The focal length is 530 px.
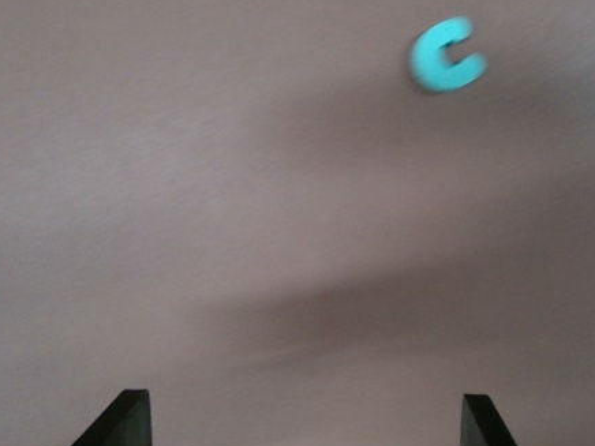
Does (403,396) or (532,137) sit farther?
(403,396)

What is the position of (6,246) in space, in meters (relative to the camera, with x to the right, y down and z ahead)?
(-0.121, 0.010, 0.230)

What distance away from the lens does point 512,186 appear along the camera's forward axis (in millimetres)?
205

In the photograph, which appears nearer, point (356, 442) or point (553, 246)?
point (553, 246)

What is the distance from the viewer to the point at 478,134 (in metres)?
0.203

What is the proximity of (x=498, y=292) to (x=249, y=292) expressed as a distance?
103mm

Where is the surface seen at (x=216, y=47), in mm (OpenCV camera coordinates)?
(-31, -69, 209)

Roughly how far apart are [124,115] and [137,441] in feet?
0.414

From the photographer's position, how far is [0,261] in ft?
0.757

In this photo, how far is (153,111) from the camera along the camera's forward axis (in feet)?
0.705

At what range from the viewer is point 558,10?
0.194 meters

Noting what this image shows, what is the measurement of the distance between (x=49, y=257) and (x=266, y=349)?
9.8 centimetres

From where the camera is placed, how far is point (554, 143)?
0.201 meters

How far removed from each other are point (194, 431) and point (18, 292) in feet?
0.313

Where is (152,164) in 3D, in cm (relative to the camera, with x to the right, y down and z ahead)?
(-5.8, -2.4, 21.8)

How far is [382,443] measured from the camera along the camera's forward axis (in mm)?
227

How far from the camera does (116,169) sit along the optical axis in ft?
0.722

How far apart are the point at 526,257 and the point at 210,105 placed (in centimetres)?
14.1

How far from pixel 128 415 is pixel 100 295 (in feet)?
0.323

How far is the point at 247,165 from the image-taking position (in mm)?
214

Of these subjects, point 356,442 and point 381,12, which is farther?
point 356,442
